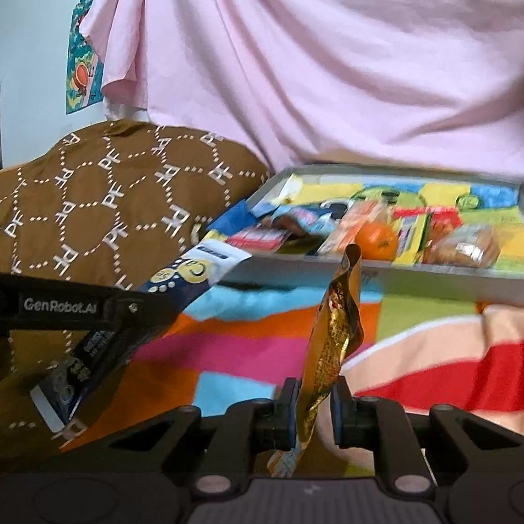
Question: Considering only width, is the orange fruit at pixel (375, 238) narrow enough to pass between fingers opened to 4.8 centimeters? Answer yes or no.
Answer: yes

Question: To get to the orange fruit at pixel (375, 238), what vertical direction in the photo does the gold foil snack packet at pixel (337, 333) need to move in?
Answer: up

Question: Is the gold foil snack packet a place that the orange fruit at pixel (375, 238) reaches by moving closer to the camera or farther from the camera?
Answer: closer

